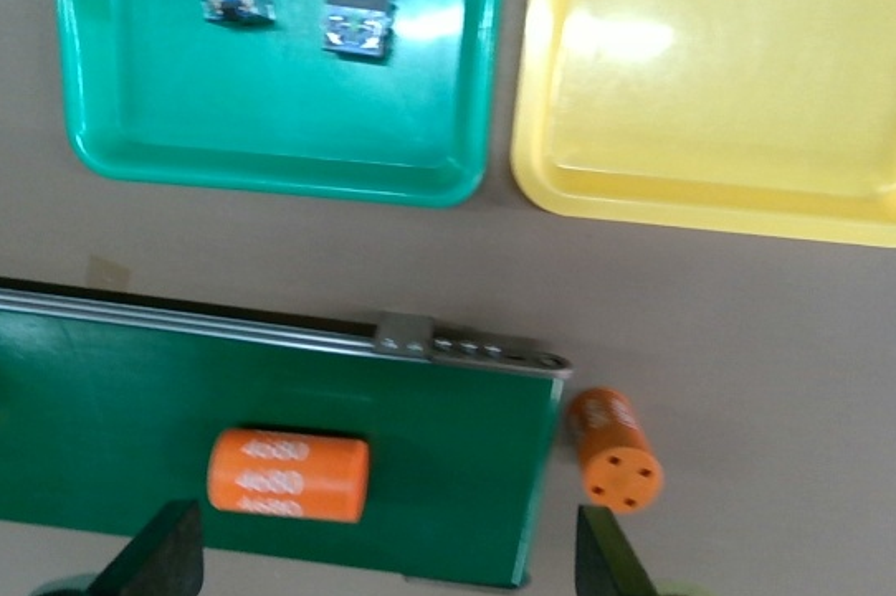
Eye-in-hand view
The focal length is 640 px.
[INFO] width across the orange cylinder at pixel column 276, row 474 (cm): 4.6
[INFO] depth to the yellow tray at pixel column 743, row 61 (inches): 14.6
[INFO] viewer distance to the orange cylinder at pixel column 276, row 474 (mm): 361
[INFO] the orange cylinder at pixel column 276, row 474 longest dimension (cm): 8.9
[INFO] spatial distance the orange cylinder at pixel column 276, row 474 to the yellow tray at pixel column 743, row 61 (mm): 360
